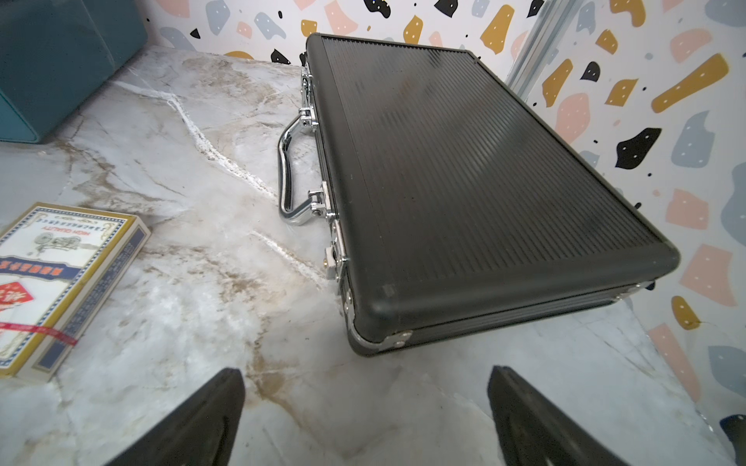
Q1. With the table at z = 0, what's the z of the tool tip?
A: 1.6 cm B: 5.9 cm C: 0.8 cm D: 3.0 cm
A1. B

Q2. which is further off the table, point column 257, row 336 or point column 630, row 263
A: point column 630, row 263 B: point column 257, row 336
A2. A

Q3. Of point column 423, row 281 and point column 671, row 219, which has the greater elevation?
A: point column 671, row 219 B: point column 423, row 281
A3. B

